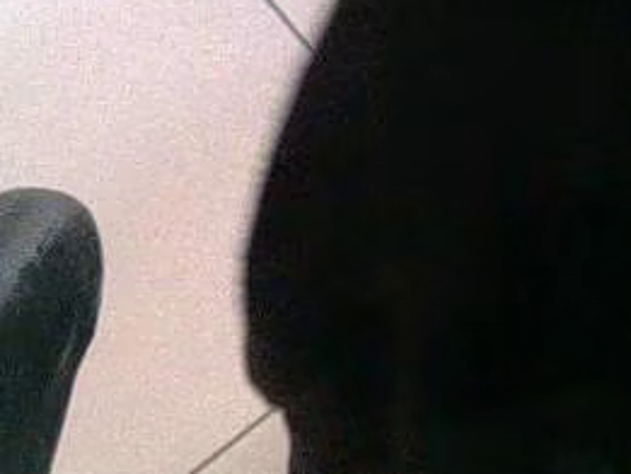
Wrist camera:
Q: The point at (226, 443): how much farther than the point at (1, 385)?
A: 0.68 m
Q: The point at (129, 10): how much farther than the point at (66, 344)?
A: 0.74 m
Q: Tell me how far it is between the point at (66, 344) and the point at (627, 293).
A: 0.05 m
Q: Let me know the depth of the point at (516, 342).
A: 0.09 m
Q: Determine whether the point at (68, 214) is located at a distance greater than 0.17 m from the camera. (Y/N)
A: N
